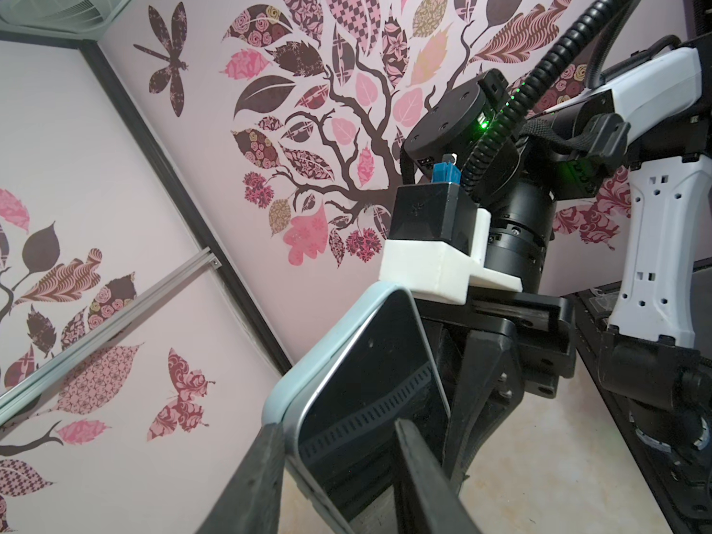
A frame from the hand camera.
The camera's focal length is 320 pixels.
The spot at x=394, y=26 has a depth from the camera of 57.5 cm.
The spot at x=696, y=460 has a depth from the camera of 39.3 cm.
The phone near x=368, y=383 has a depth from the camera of 11.6 cm.
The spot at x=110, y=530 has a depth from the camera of 52.6 cm.
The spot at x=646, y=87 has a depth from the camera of 29.4 cm.
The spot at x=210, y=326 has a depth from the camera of 82.9 cm.
